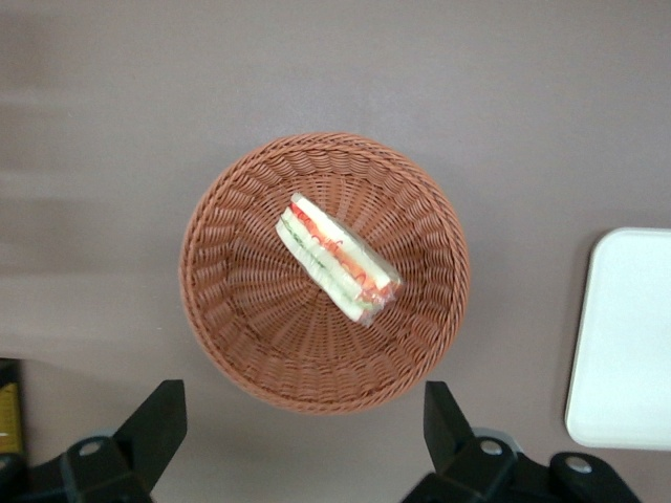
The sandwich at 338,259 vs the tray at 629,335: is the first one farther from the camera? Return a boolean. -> false
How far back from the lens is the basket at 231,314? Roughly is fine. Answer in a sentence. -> Seen from the camera, the basket at 231,314 lies at a depth of 46 cm.
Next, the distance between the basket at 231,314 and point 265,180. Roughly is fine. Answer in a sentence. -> The 3D distance between the basket at 231,314 and point 265,180 comes to 16 cm.
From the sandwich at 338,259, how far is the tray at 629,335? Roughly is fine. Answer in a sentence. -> A straight line from the sandwich at 338,259 to the tray at 629,335 would be 37 cm long.
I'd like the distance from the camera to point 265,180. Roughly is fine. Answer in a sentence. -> The camera sees point 265,180 at a depth of 42 cm.
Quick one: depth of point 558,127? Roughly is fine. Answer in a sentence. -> Seen from the camera, point 558,127 lies at a depth of 43 cm.
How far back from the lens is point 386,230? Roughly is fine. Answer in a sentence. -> From where the picture was taken, point 386,230 is about 44 cm away.
